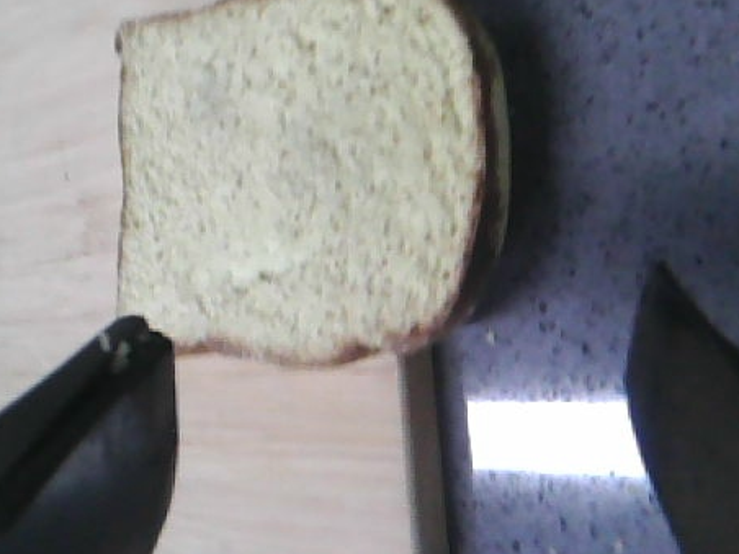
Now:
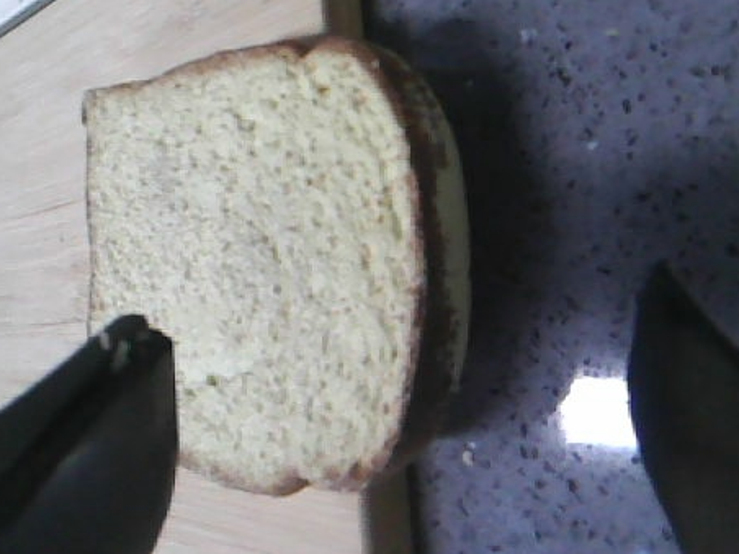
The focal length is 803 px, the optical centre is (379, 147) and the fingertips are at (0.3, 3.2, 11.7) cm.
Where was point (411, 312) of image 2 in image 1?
[471, 192]
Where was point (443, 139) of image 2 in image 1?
[493, 55]
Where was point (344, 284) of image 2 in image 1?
[406, 174]
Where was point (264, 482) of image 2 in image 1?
[321, 356]
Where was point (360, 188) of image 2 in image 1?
[424, 92]
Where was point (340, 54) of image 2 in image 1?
out of view
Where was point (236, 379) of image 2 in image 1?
[292, 270]
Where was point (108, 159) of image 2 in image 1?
[147, 85]
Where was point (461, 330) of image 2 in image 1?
[504, 213]
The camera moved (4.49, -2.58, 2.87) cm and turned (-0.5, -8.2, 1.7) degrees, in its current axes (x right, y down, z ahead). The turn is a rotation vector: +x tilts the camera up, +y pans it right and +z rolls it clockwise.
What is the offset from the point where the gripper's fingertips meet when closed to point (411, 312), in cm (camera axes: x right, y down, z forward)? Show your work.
Match in image 1: (471, 192)
Lens distortion: small
Corrected for the turn = (471, 192) rotated by (0.5, 8.2, -1.7) degrees = (591, 182)
Shift in x = 591 - 411 = 180 px
Pixels from centre = 591 - 379 = 212 px
Depth = (focal length * move right - pixels from centre * move ahead) / shift = (803 * 4.49 - 212 * 2.87) / 180 = (3605.47 - 608.44) / 180 = 2997.03 / 180 = 16.7 cm
Right of the camera = (x - centre x) * depth / focal length = (411 - 379) * 16.7 / 803 = 0.7 cm
Down from the camera = (y - centre y) * depth / focal length = (312 - 147) * 16.7 / 803 = 3.4 cm
From the fingertips = (right, down, depth) - fingertips = (0.7, 3.4, 16.7) - (0.3, 3.2, 11.7) = (0.4, 0.2, 5.0) cm
Is that point where the fingertips would close? no
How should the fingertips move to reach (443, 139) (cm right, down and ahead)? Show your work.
Match in image 1: (493, 55)
Lens distortion: small
Corrected for the turn = (493, 55) rotated by (0.5, 8.2, -1.7) degrees = (611, 40)
Shift in x = 611 - 443 = 168 px
Pixels from centre = 611 - 379 = 232 px
Depth = (focal length * move right - pixels from centre * move ahead) / shift = (803 * 4.49 - 232 * 2.87) / 168 = (3605.47 - 665.84) / 168 = 2939.63 / 168 = 17.5 cm
Right of the camera = (x - centre x) * depth / focal length = (443 - 379) * 17.5 / 803 = 1.4 cm
Down from the camera = (y - centre y) * depth / focal length = (139 - 147) * 17.5 / 803 = -0.2 cm
From the fingertips = (right, down, depth) - fingertips = (1.4, -0.2, 17.5) - (0.3, 3.2, 11.7) = (1.1, -3.4, 5.8) cm
Is that point where the fingertips would close? no
